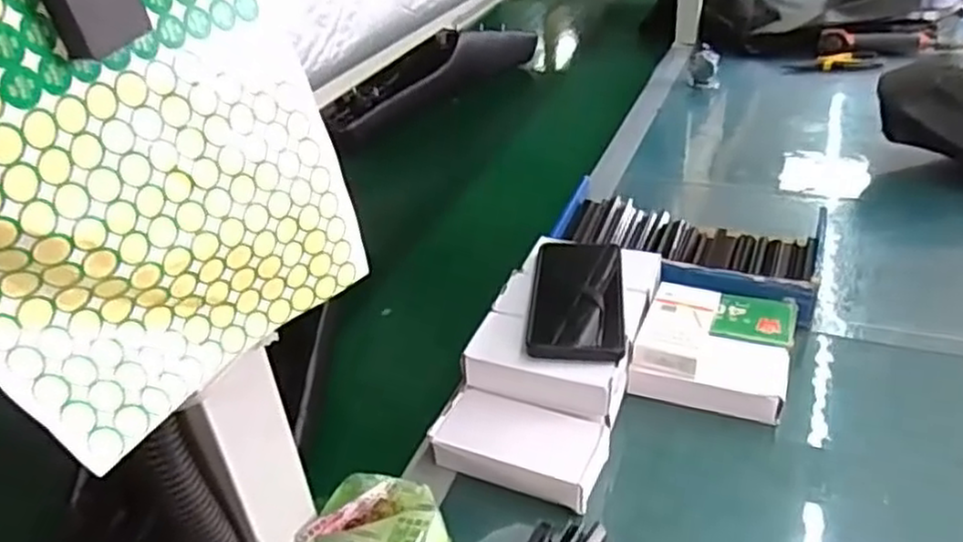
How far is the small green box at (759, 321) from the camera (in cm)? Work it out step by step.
Edge pixels: (715, 314), (796, 325)
True size ≈ 7.3 cm
Apparent size = √((796 - 715)² + (325 - 314)²) = 82 px
Focal length ≈ 720 px
Distance from the camera = focal length × true size / apparent size = 720 × 7.3 / 82 = 64.1 cm
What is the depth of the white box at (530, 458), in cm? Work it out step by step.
Edge pixels: (436, 422), (598, 476)
True size ≈ 13.2 cm
Apparent size = √((598 - 436)² + (476 - 422)²) = 171 px
Distance from the camera = focal length × true size / apparent size = 720 × 13.2 / 171 = 55.6 cm
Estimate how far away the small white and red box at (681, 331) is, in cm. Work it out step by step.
Edge pixels: (689, 286), (660, 373)
True size ≈ 7.9 cm
Apparent size = √((689 - 660)² + (373 - 286)²) = 92 px
Distance from the camera = focal length × true size / apparent size = 720 × 7.9 / 92 = 61.8 cm
